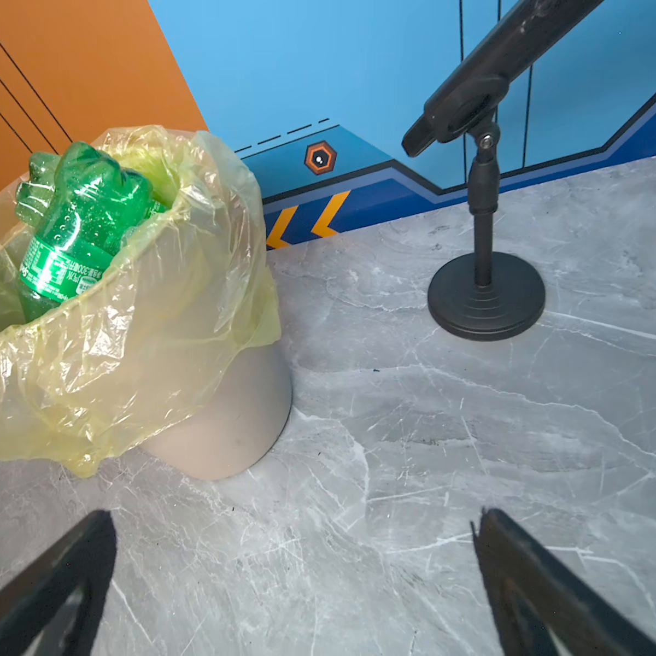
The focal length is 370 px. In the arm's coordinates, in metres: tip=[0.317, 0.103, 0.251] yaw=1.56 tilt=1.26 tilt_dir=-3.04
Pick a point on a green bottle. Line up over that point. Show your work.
Green bottle: at (100, 201)
Where the gripper would land: (412, 636)
Offset right in the picture: about -0.129 m
Offset up in the picture: about 0.201 m
Picture right, in the arm's axes = (cos(yaw), sin(yaw)) = (cos(1.56), sin(1.56)) = (0.011, 1.000)
Picture up, in the arm's axes = (-sin(yaw), cos(yaw)) = (-1.000, 0.011)
Move = offset right * picture right + offset up * picture up = -0.129 * (0.011, 1.000) + 0.201 * (-1.000, 0.011) = (-0.202, -0.127) m
Target = tip + move = (0.317, 0.103) + (-0.202, -0.127) = (0.115, -0.024) m
Length of the move = sqrt((-0.202)^2 + (-0.127)^2) = 0.239 m
Lined up before moving (within 0.02 m)? 0.239 >= 0.02, so no
